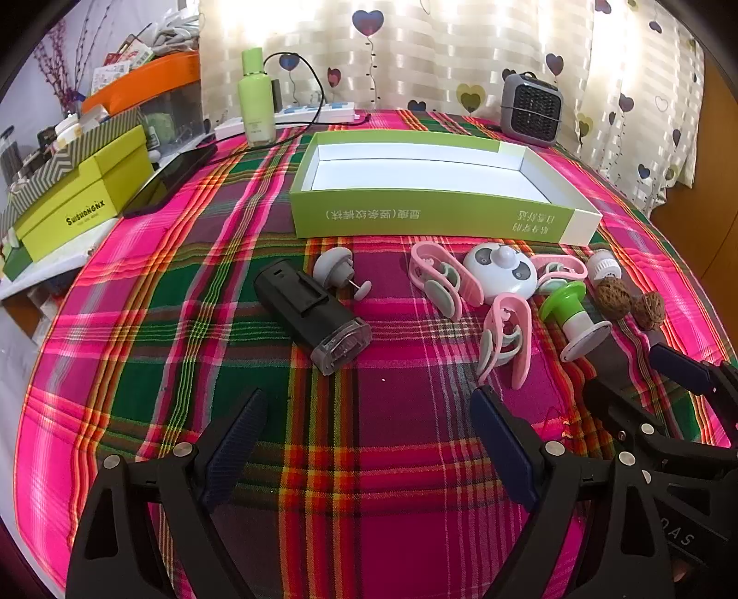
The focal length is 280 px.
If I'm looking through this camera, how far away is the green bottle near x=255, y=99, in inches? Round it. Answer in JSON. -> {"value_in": 11}
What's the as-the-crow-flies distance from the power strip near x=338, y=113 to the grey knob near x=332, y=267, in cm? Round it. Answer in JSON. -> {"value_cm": 39}
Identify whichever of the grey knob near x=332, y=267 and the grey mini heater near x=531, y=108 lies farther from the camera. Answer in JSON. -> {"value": "grey mini heater"}
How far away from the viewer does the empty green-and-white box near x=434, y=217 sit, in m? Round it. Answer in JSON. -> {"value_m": 0.17}
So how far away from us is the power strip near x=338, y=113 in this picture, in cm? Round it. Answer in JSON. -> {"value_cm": 38}
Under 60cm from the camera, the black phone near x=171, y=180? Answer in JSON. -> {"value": true}
